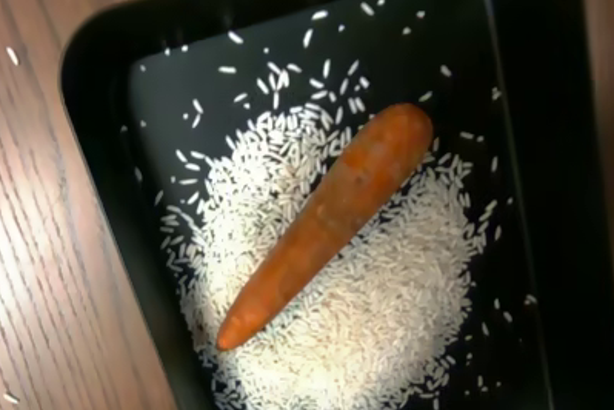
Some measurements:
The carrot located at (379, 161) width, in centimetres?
I'd say 2.1 cm.
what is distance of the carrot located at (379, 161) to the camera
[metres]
Around 0.194 m.
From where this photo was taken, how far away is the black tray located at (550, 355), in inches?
The black tray located at (550, 355) sits about 10.0 in away.
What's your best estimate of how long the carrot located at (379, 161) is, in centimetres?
Around 12.8 cm, longest side.
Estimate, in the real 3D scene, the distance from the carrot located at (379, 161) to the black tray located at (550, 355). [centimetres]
Straight line: 14.6 cm.
